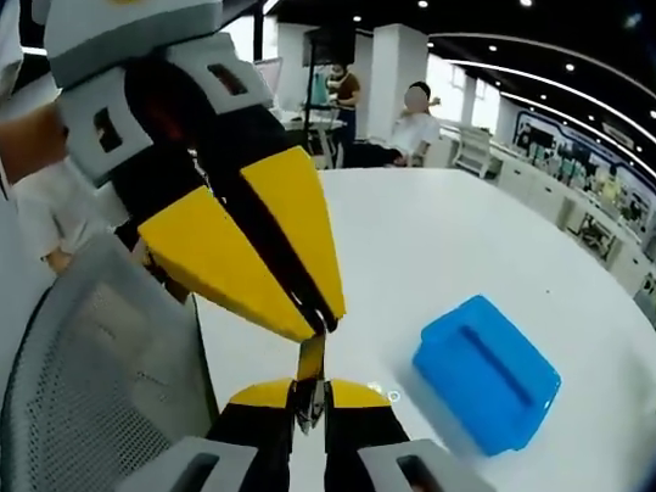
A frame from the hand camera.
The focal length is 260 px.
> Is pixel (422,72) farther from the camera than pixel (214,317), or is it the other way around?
pixel (422,72)
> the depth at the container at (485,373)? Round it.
0.24 meters
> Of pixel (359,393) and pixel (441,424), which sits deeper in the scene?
pixel (441,424)
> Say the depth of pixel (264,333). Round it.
0.28 meters
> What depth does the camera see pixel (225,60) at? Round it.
0.07 meters
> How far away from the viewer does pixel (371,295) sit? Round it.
0.35 meters
